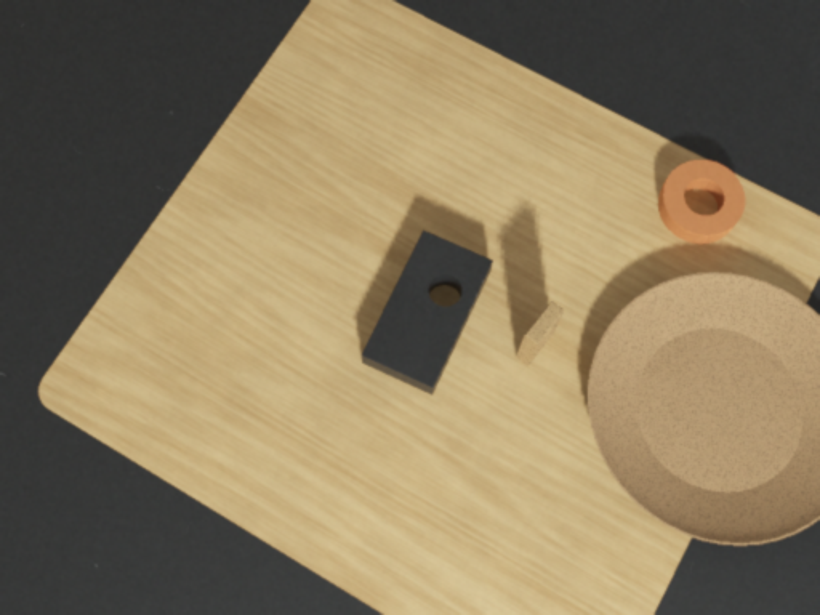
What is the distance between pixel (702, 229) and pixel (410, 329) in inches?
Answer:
Approximately 9.6 in.
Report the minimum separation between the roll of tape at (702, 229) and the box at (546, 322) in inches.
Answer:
Approximately 5.1 in.
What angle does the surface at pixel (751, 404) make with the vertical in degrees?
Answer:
Approximately 90°.
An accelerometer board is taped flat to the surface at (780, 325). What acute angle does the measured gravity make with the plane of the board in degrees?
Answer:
Approximately 66°.
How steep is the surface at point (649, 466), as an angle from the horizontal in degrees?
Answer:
Approximately 22°.
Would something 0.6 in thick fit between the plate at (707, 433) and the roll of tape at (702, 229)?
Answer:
Yes.
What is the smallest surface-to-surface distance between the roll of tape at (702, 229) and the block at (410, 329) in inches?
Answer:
Approximately 5.7 in.
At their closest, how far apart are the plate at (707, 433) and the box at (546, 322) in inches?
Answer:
Approximately 1.3 in.
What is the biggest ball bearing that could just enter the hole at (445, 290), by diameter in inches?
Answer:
Approximately 1.0 in.
